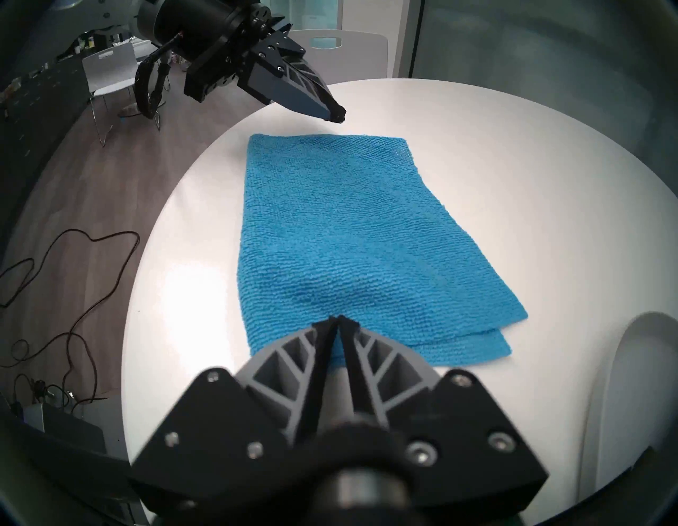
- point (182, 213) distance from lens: 175 mm.
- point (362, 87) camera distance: 422 mm.
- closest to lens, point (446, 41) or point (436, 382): Point (436, 382).
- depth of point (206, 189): 196 mm.
